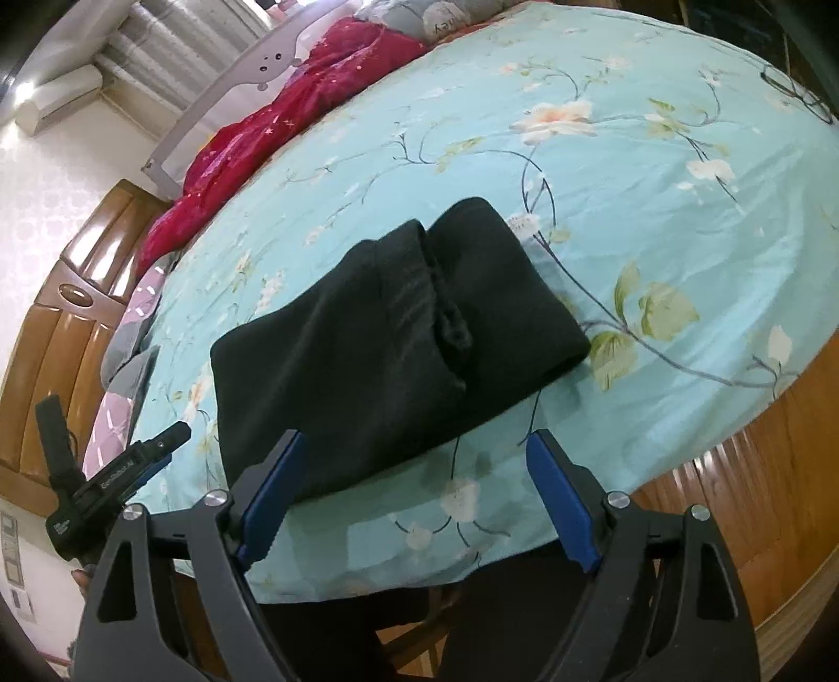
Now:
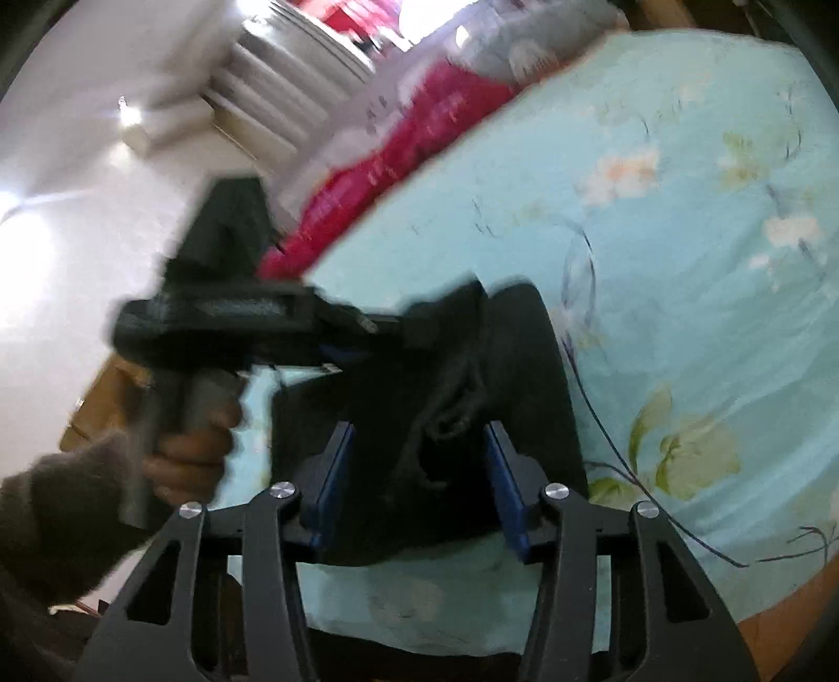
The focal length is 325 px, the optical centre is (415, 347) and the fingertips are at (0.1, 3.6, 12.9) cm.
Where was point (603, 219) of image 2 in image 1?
[546, 151]
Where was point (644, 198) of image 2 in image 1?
[581, 138]
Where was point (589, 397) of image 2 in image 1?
[571, 273]
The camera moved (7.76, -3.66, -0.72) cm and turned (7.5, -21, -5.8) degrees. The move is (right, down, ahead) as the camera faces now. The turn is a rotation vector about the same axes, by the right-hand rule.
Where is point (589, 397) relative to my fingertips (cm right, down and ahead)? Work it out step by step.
Match in image 1: (571, 273)
Lens distortion: noticeable, but triangulation still works here
Corrected for the turn = (571, 273) rotated by (-7.5, 21, 5.8) degrees = (760, 329)
Disparity in x = 760 - 589 = 171 px
Pixels from centre = 760 - 415 = 345 px
Depth = (focal length × move right - pixels from centre × move ahead) / disparity = (325 × 7.76 - 345 × (-0.72)) / 171 = (2522 - (-248.4)) / 171 = 2770.4 / 171 = 16.2 cm
Right of the camera ≈ 9.7 cm
Down from the camera ≈ 2.8 cm
Offset = (right, down, depth) - fingertips = (9.7, 2.8, 16.2) - (0.1, 3.6, 12.9) = (9.6, -0.8, 3.3) cm
Between the fingers? no
